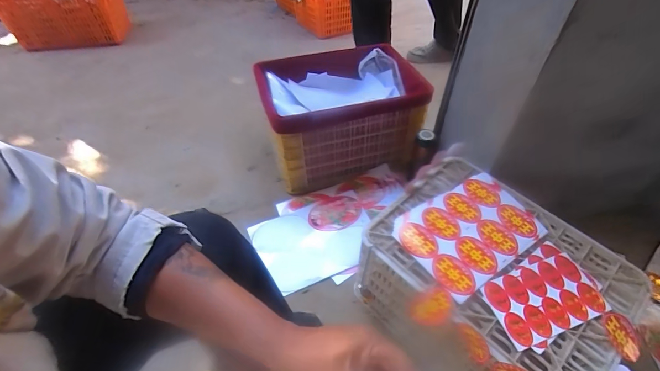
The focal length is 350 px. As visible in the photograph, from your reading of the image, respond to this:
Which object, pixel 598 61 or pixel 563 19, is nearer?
pixel 563 19

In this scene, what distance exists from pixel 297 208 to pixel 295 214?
0.076ft

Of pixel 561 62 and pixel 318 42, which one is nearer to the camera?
pixel 561 62

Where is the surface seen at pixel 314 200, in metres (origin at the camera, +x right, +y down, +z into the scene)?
(-0.044, 0.047, 1.078)

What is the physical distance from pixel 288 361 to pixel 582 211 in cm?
97.5

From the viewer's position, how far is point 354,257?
3.274ft

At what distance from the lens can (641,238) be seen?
95.5 cm

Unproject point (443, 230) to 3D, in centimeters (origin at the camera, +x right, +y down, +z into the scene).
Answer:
(22.9, 9.1, 67.8)

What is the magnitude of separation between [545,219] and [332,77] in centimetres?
80.1

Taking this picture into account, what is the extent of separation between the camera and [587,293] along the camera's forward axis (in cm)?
59.0

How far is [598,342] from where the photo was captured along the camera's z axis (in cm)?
54.3

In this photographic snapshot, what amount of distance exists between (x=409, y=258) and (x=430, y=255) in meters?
0.041

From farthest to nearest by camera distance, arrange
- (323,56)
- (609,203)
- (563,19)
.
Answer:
(323,56)
(609,203)
(563,19)

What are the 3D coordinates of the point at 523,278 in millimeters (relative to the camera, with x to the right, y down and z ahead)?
(358, 173, 613)

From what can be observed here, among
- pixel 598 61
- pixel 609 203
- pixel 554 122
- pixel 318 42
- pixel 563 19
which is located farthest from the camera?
pixel 318 42

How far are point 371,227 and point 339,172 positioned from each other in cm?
43.9

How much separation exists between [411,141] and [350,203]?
29.0cm

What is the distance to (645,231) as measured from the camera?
3.091ft

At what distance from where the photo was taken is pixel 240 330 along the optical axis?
318mm

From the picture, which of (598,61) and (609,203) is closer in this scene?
(598,61)

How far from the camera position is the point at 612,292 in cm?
60.2

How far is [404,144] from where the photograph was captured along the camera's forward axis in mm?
1138

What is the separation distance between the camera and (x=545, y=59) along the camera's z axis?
589 mm
